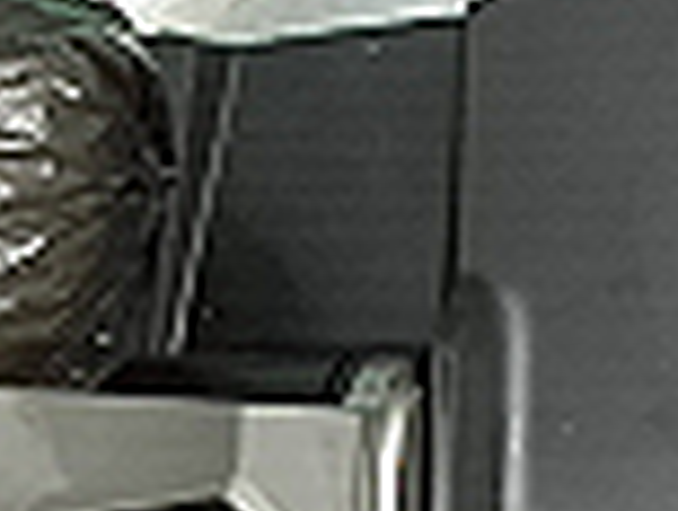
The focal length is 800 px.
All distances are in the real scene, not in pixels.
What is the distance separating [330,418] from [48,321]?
0.111m

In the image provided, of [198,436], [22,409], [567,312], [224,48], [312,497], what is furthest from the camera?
[224,48]

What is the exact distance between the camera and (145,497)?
230 mm

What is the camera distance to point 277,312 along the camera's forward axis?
0.490 metres

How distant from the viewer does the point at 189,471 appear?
0.247m

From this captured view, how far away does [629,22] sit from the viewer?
43.7cm

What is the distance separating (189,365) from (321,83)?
9.04 inches

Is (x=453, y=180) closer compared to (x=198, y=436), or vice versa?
(x=198, y=436)

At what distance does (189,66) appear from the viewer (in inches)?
21.19

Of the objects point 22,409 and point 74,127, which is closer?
point 22,409

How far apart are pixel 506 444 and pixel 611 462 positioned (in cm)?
5.1

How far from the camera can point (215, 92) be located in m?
0.549

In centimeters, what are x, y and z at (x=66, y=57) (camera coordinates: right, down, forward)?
(-10.0, -7.2, 30.1)

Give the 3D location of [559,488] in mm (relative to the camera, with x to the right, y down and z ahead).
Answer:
(106, 113, 374)

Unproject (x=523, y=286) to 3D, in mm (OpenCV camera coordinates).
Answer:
(96, 16, 410)

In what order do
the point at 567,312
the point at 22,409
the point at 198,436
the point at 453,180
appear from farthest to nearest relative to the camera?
the point at 453,180
the point at 567,312
the point at 198,436
the point at 22,409

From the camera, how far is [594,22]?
0.445m

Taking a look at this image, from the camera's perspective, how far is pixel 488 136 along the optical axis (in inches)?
17.44

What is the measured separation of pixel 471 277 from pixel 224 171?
0.649 feet

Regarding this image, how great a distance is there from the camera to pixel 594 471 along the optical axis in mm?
373

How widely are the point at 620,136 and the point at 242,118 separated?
0.248 m

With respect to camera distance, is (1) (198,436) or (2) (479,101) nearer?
(1) (198,436)
